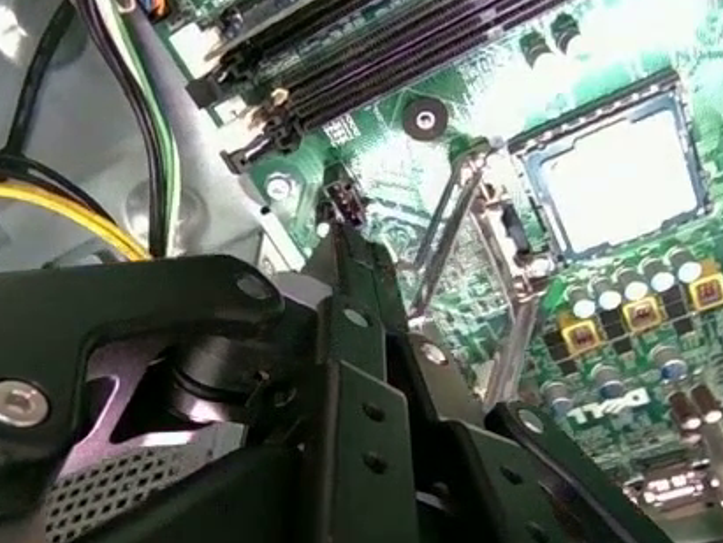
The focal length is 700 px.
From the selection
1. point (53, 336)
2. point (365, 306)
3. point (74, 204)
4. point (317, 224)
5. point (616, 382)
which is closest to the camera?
point (53, 336)

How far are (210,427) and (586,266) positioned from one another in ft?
0.45

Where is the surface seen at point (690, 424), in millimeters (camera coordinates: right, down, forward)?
(105, 49, 230)

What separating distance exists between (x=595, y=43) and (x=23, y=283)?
0.477ft

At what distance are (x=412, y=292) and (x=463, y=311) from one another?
0.02 meters

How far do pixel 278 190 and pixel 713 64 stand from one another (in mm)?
113

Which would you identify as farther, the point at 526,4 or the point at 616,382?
the point at 616,382

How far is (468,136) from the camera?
0.19m

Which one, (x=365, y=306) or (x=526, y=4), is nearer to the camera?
(x=365, y=306)

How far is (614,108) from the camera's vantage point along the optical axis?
182 mm

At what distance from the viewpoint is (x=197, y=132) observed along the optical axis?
0.20 meters

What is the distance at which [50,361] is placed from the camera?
0.253 ft

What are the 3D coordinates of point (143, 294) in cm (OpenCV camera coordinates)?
(-3.1, 0.3, 9.7)

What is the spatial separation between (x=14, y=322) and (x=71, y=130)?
134 mm

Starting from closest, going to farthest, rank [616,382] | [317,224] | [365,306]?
1. [365,306]
2. [317,224]
3. [616,382]

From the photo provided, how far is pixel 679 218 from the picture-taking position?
197 millimetres

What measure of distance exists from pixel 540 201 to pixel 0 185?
13.6 centimetres

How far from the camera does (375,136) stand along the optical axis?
18.9 cm

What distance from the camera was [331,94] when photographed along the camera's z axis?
17.8 cm

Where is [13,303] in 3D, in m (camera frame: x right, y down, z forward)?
(-0.043, 0.004, 0.083)

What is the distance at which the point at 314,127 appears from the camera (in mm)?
184

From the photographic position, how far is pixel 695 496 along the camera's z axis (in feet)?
0.83

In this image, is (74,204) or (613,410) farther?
(613,410)
